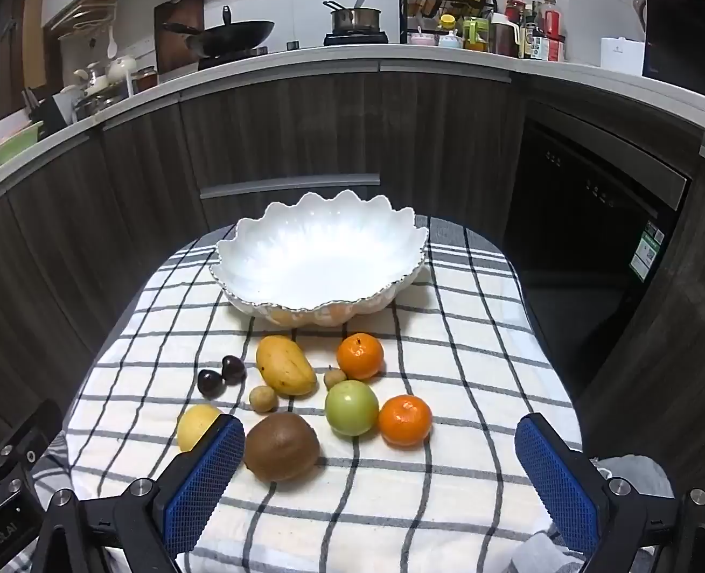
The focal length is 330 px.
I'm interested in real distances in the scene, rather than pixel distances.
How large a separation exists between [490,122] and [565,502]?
3.159 ft

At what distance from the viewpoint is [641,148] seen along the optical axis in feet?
1.057

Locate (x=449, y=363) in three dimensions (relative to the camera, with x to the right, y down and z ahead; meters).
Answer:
(0.102, 0.081, 0.334)

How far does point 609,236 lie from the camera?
0.437 m

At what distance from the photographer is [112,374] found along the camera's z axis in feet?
1.120

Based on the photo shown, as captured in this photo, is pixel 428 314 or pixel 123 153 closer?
pixel 428 314

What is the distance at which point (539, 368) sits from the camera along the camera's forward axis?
315 millimetres

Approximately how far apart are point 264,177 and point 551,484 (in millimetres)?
1027

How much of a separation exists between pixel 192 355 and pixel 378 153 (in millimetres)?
752

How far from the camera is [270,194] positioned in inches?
38.86

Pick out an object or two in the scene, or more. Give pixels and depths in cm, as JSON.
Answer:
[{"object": "checked cloth", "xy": [374, 541], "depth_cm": 19.6}, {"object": "white scalloped bowl", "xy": [321, 266], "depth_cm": 48.2}]

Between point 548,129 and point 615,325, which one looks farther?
point 548,129

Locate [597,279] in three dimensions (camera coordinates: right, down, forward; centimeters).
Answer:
(44.0, -2.4, 48.3)

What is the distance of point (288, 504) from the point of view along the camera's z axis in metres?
0.225

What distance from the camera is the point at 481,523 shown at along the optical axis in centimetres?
19.6

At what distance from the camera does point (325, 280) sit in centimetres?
45.3

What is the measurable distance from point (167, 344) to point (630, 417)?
68.8cm

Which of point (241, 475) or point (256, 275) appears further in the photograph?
point (256, 275)
